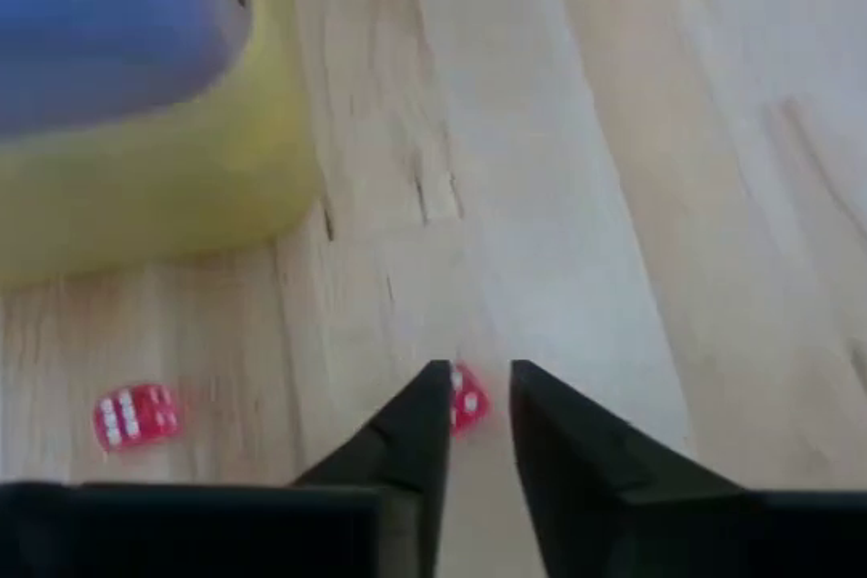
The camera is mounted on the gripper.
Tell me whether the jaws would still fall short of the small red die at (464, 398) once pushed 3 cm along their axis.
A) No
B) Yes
A
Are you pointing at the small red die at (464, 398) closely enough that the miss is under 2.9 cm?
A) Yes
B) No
A
